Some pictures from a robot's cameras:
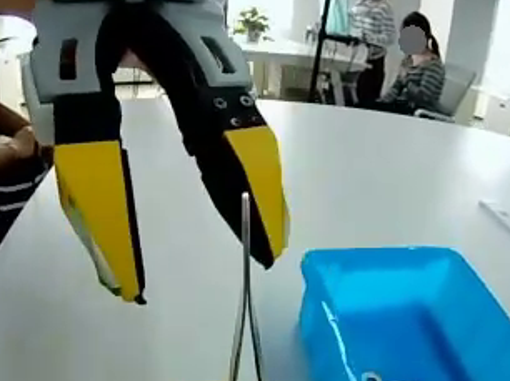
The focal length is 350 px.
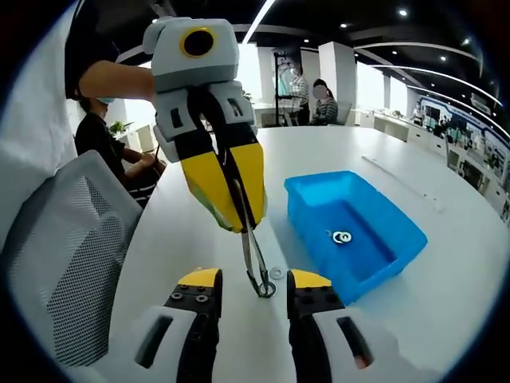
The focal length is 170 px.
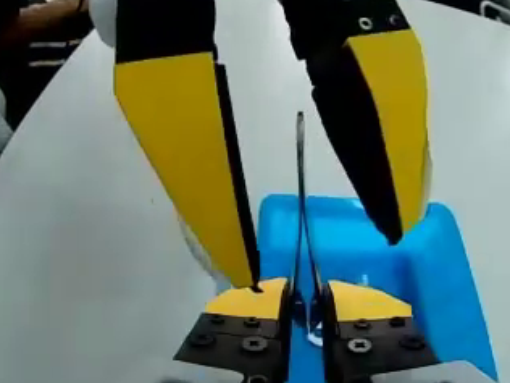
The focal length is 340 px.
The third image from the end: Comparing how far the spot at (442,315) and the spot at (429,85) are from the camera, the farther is the spot at (429,85).
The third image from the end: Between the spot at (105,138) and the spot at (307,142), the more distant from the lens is the spot at (307,142).
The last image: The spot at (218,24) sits 42cm from the camera.
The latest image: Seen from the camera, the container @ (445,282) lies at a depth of 18cm.
